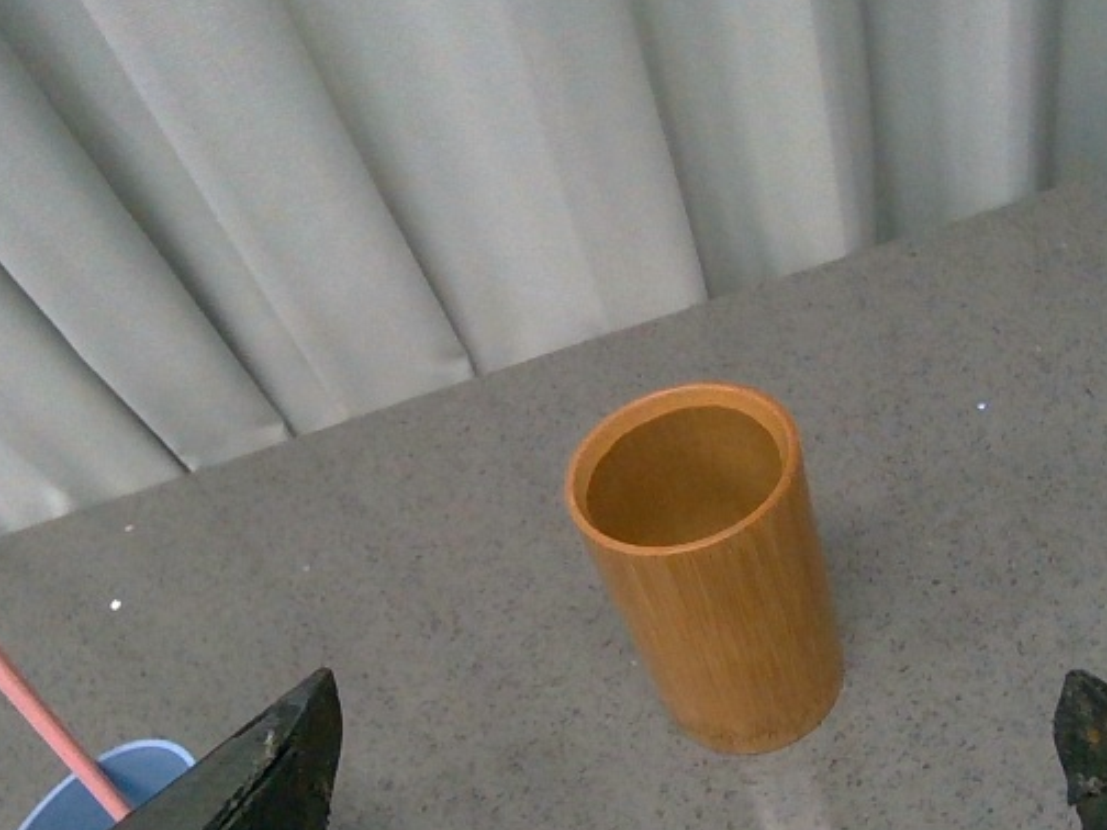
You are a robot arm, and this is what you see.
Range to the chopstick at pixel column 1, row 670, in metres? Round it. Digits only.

0.29

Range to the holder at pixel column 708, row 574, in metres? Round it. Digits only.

0.28

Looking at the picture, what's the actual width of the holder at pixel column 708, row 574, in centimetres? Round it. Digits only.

8

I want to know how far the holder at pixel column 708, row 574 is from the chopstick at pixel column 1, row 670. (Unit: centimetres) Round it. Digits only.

24

